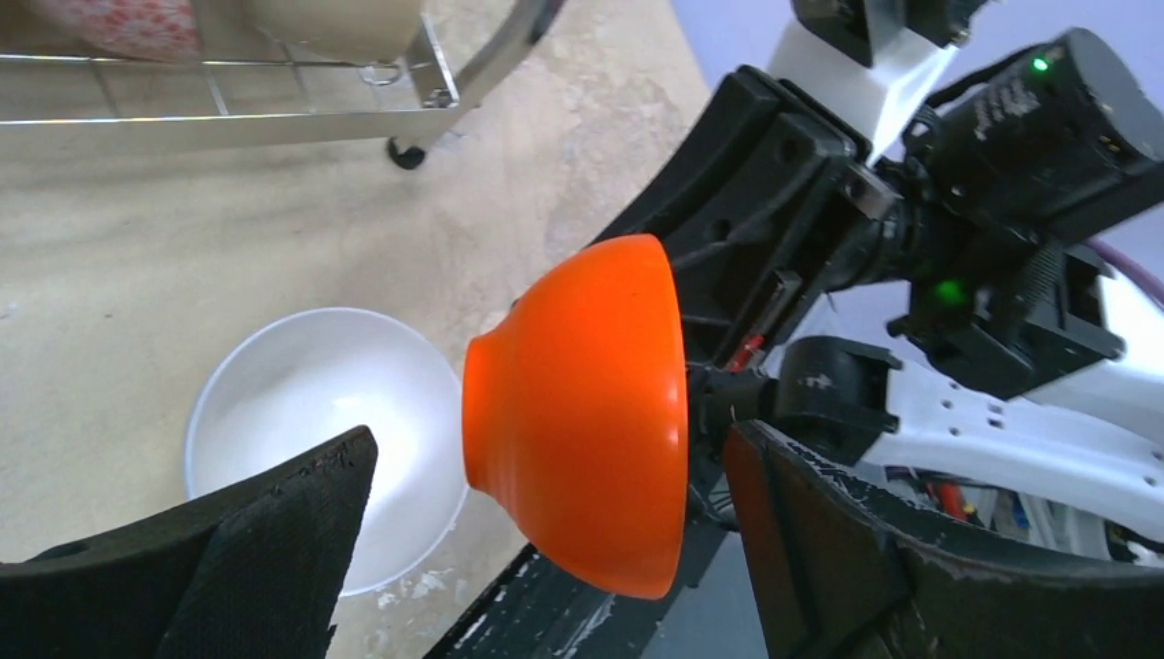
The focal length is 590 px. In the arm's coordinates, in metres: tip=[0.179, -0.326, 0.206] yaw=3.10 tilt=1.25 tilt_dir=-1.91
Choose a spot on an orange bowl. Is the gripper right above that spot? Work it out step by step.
Orange bowl: at (584, 412)
Where the gripper would land: (560, 434)
Error right in the picture ≈ 0.000 m
Error up in the picture ≈ 0.004 m
Picture right, in the arm's axes = (cos(yaw), sin(yaw)) = (cos(3.10), sin(3.10)) = (-0.999, 0.042)
Picture up, in the arm's axes = (-sin(yaw), cos(yaw)) = (-0.042, -0.999)
Move = error right × picture right + error up × picture up = 0.000 × (-0.999, 0.042) + 0.004 × (-0.042, -0.999) = (0.000, -0.004) m
Goal = tip + move = (0.179, -0.326) + (0.000, -0.004) = (0.179, -0.330) m
Length of the move = √(0.000² + (-0.004)²) = 0.004 m
Lined up (within 0.02 m)? 0.004 < 0.02, so yes
